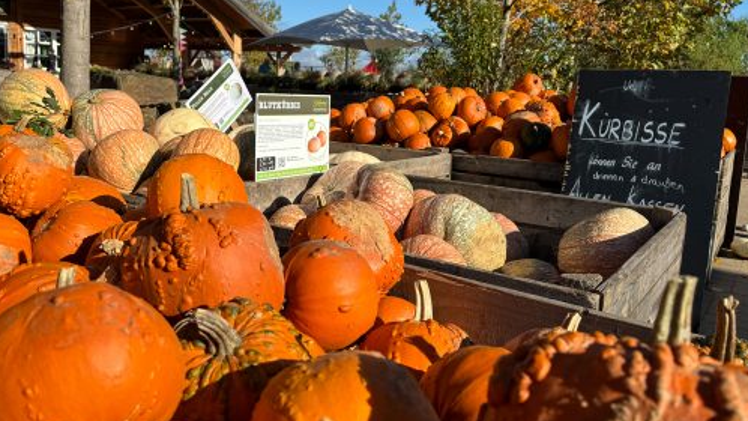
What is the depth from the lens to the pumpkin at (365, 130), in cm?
611.7
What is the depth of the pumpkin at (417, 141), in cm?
575.4
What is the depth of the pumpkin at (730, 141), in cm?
529.7
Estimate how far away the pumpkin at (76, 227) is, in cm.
229.5
